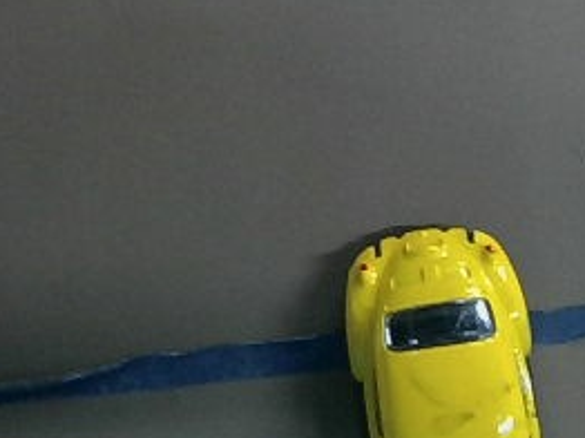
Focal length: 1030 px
(1) Which one is more distant from the lens: point x=90, y=351 or point x=436, y=423?
Solution: point x=90, y=351
(2) What distance separates point x=141, y=12 from the camera, in metres?
Solution: approx. 0.285 m
(3) What's the camera's distance to point x=126, y=108, in metres?
Solution: approx. 0.287 m
(4) Compute the norm of the vector from point x=90, y=351 to point x=141, y=12. (in metres)
Solution: approx. 0.094 m
(5) Depth to point x=21, y=336, please. (in metres)
Solution: approx. 0.293 m
(6) camera to point x=432, y=244 distance pls
(in metres)
Solution: approx. 0.266 m
